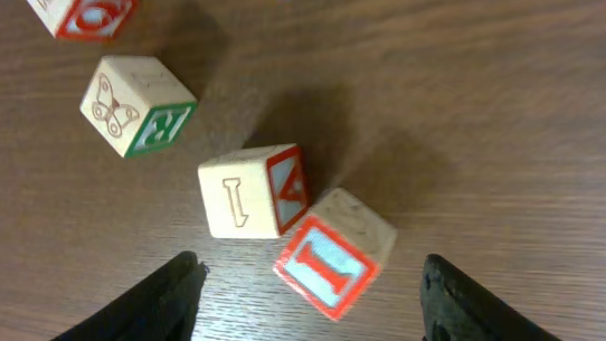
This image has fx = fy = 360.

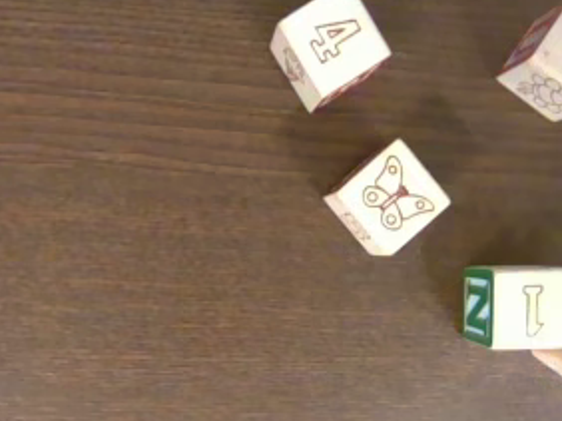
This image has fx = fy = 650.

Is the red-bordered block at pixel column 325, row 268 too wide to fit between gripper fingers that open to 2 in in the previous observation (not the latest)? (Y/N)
N
